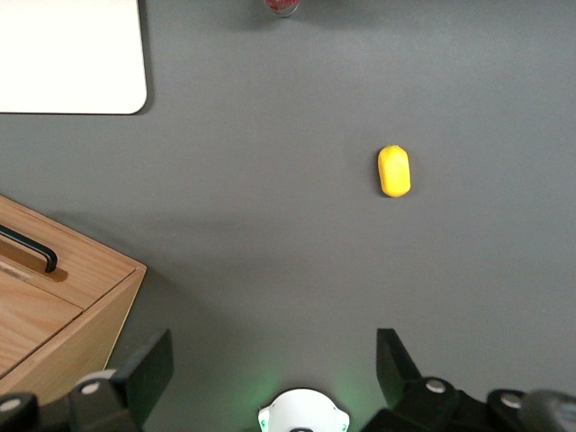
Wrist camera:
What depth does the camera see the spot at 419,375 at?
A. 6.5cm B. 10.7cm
B
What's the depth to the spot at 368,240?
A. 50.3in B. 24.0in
B
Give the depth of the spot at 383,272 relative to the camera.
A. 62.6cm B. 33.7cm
A
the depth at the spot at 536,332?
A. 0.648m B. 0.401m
A
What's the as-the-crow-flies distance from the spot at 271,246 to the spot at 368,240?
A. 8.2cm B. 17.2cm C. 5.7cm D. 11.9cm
B
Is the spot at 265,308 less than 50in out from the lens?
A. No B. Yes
B
